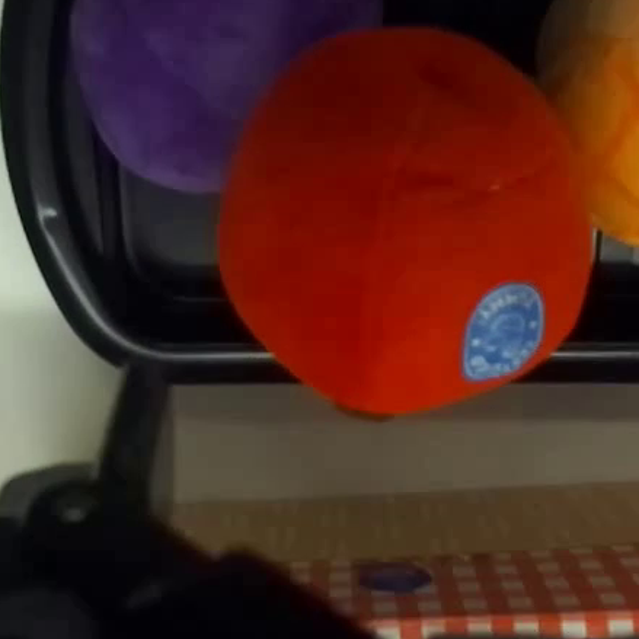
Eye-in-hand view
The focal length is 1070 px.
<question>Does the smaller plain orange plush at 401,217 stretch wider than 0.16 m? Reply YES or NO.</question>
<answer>NO</answer>
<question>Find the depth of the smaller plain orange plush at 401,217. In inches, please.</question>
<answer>7.8</answer>
